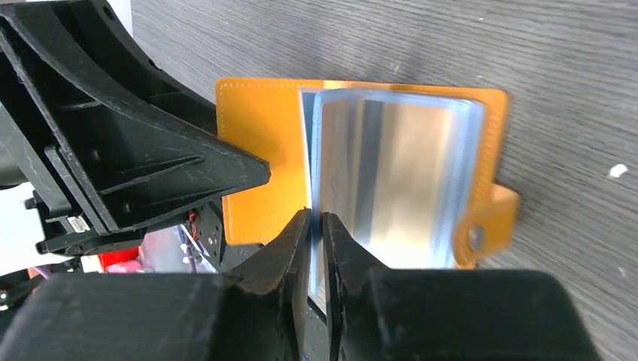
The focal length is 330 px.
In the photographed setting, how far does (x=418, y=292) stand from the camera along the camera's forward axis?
0.032 metres

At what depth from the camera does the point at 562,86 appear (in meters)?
0.120

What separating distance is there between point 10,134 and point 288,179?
124 millimetres

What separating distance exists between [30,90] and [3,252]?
0.278m

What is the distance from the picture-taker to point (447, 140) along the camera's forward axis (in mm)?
150

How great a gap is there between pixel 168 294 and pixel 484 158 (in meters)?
0.142

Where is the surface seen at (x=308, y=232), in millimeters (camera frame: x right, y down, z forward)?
(-5, 20, 126)

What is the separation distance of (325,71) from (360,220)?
9.8cm

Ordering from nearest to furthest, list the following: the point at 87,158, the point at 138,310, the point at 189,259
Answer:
the point at 138,310 < the point at 87,158 < the point at 189,259

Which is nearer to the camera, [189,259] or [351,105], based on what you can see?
[351,105]

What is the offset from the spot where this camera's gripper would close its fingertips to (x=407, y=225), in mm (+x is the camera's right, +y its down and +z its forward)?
(49, 6, 23)

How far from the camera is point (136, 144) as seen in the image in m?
0.153

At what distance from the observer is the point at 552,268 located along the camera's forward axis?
13.4 centimetres

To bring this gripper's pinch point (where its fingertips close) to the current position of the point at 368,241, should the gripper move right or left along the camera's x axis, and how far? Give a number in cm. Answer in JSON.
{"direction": "right", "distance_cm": 3.1}

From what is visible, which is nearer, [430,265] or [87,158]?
[87,158]

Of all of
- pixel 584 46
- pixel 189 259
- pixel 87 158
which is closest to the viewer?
pixel 584 46

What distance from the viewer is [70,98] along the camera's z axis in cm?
13.5

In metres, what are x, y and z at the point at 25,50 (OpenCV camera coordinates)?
(-0.109, -0.049, 0.119)

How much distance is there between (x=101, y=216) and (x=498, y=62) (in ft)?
0.633

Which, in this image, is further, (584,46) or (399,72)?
(399,72)

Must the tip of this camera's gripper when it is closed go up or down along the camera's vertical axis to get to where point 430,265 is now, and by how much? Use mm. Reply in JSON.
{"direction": "down", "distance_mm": 27}

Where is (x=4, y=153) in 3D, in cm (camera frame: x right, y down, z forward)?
(-13.9, -1.2, 14.2)

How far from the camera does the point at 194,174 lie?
0.548 feet

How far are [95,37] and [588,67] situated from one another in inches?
8.61

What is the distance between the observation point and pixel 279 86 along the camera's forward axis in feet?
0.556

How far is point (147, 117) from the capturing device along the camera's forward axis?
0.473 ft

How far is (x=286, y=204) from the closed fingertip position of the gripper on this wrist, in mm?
51
